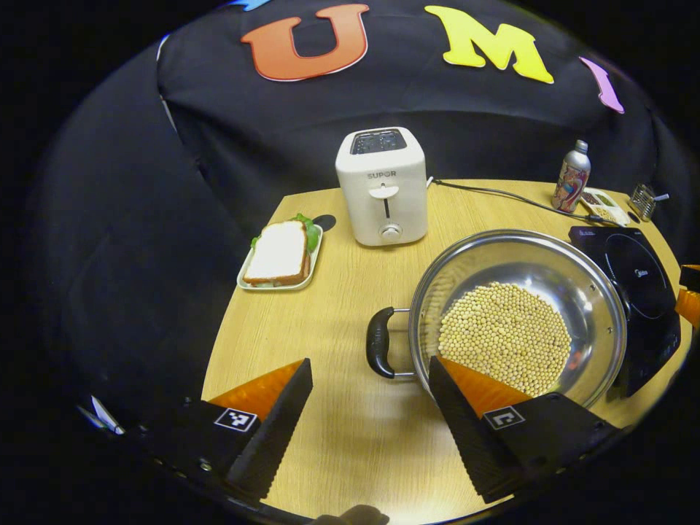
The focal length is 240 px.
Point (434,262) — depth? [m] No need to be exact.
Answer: 0.25 m
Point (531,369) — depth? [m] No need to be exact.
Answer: 0.18 m
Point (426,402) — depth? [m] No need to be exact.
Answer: 0.21 m
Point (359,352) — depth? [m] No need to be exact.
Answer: 0.27 m
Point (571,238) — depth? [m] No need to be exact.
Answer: 0.25 m
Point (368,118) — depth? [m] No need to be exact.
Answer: 0.51 m
